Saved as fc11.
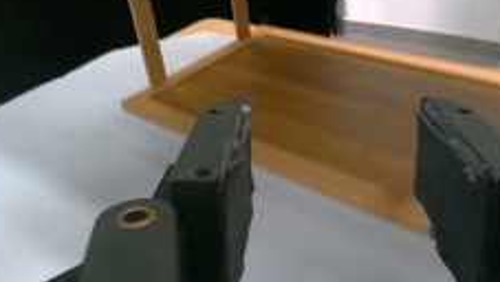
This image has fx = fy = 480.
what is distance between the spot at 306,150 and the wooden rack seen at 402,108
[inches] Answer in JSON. {"estimate_in": 4.0}
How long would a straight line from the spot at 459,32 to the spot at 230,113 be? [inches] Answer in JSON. {"estimate_in": 78.9}
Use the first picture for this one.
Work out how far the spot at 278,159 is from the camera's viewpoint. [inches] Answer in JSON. {"estimate_in": 15.2}
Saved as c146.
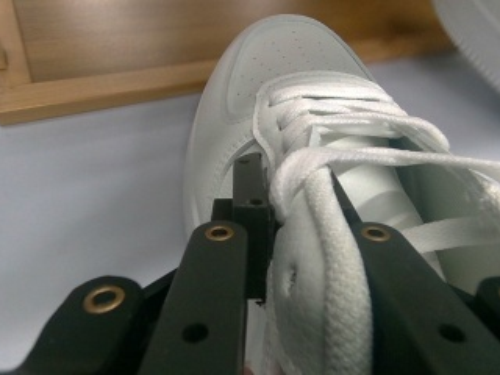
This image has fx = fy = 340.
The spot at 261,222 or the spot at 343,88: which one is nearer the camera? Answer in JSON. {"estimate": "spot at 261,222"}
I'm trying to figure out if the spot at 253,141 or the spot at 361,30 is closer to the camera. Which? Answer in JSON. {"estimate": "spot at 253,141"}
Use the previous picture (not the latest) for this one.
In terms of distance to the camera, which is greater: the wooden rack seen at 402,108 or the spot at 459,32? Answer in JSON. {"estimate": "spot at 459,32"}
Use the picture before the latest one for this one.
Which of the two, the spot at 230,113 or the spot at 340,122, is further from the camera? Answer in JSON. {"estimate": "spot at 340,122"}
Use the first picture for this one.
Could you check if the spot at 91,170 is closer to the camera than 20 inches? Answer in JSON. {"estimate": true}
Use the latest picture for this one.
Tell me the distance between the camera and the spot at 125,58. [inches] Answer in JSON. {"estimate_in": 8.9}
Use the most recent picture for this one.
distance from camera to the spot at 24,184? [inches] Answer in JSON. {"estimate_in": 6.5}
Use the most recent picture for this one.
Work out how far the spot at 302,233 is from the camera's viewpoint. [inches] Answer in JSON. {"estimate_in": 3.1}
